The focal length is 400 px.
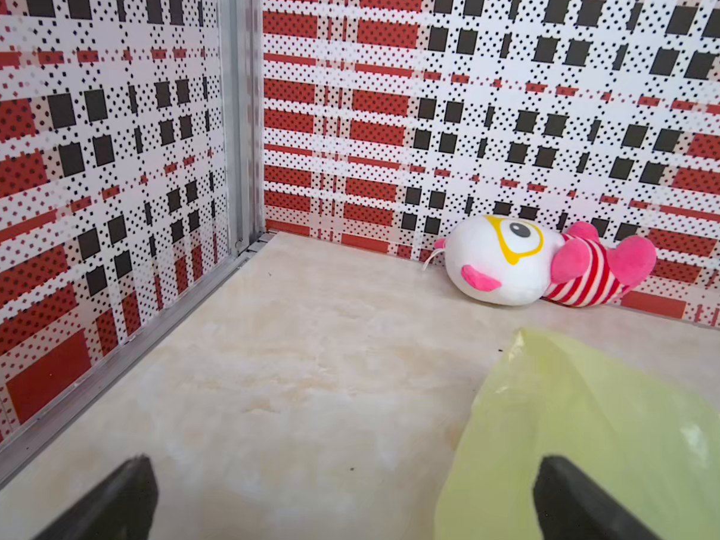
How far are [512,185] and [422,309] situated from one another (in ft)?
0.627

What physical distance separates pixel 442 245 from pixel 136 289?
1.111 ft

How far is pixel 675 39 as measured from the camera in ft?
1.274

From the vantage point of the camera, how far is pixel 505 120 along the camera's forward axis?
0.453m

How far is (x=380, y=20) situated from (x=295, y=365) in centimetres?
35.1

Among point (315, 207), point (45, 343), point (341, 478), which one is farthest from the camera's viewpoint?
point (315, 207)

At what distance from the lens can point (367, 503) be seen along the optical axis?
0.802 ft

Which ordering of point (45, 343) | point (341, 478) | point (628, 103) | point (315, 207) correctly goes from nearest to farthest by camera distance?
1. point (341, 478)
2. point (45, 343)
3. point (628, 103)
4. point (315, 207)

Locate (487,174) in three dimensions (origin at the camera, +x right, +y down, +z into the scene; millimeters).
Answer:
(152, -109, 487)

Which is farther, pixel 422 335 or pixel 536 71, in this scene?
pixel 536 71

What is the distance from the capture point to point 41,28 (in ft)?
0.827

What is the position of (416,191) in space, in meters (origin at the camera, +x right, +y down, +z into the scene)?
(0.071, -0.095, 0.514)

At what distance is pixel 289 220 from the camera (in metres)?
0.569

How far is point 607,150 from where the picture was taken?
44.7 centimetres

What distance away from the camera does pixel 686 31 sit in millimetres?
384

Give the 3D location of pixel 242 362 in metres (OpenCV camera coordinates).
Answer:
(-0.097, 0.070, 0.327)

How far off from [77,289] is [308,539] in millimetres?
263

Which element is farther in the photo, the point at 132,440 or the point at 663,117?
the point at 663,117

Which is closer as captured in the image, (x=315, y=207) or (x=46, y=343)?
(x=46, y=343)

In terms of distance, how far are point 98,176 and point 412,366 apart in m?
0.303

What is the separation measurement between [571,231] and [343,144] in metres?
0.290

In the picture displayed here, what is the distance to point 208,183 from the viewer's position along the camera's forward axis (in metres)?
0.479

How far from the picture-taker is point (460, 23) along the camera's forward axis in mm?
418
